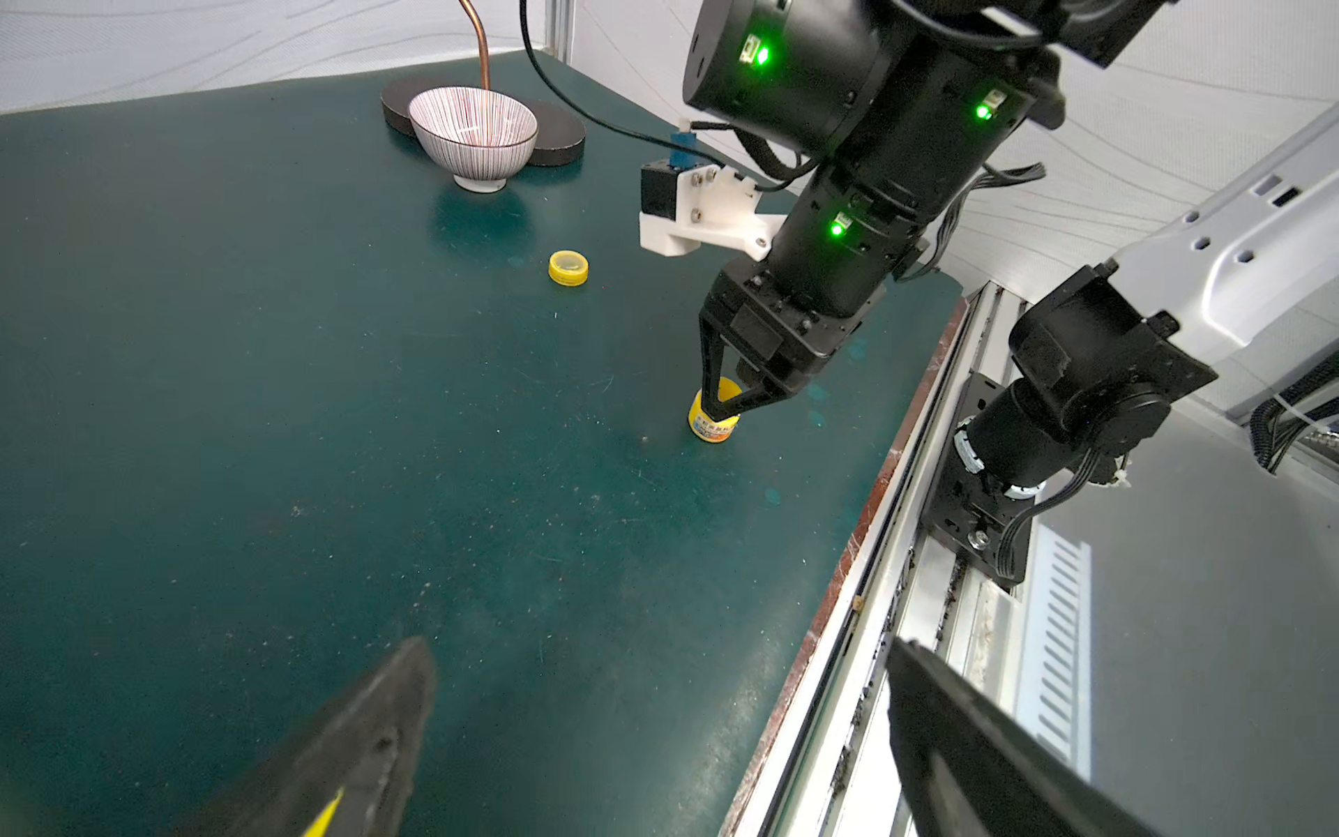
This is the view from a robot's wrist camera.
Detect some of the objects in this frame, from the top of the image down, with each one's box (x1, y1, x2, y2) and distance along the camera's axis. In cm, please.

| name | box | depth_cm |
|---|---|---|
| black round base | [381, 76, 586, 167] | 52.1 |
| striped bowl | [409, 87, 538, 193] | 46.8 |
| yellow lid | [549, 250, 589, 287] | 40.2 |

